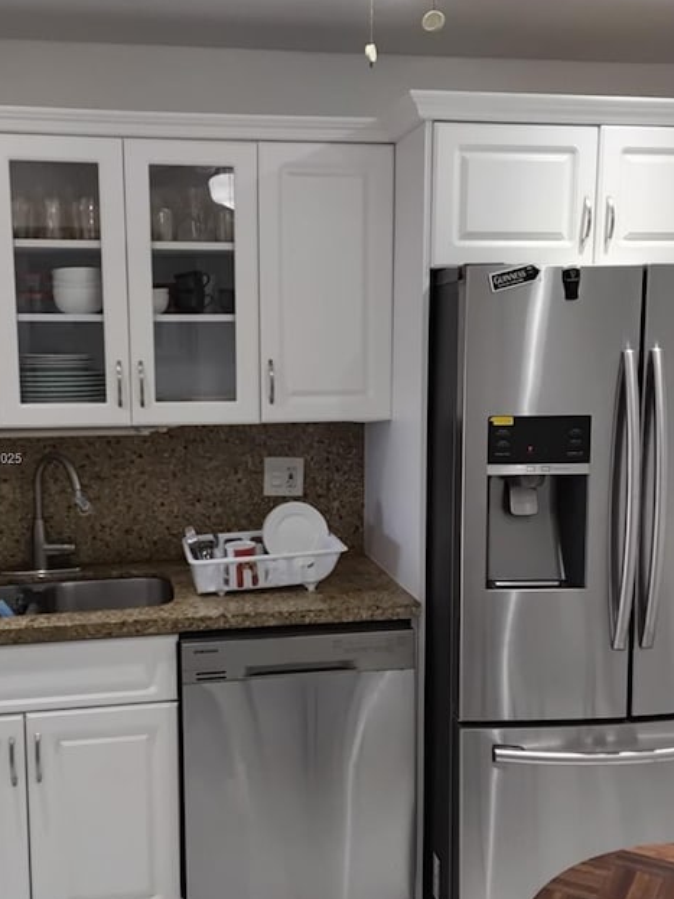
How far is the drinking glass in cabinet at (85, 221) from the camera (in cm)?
248.8
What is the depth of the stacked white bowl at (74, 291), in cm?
250.2
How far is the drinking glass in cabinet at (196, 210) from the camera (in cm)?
253.9
